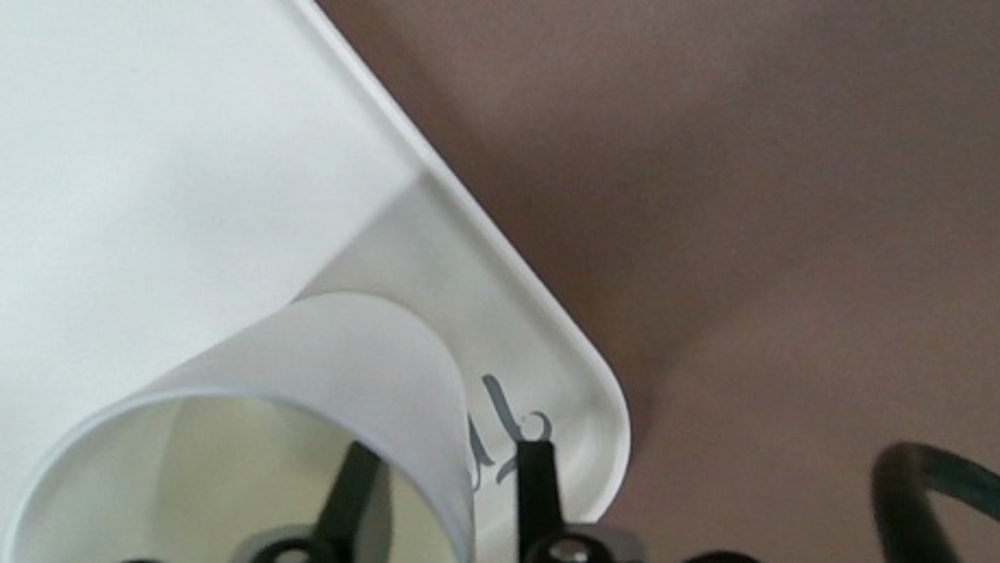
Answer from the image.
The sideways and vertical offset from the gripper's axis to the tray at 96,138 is 8.8cm to the left and 6.5cm up.
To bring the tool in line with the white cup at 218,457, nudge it left.
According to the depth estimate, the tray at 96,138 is 20.4cm from the camera.
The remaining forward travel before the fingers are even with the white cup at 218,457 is 2.8cm.
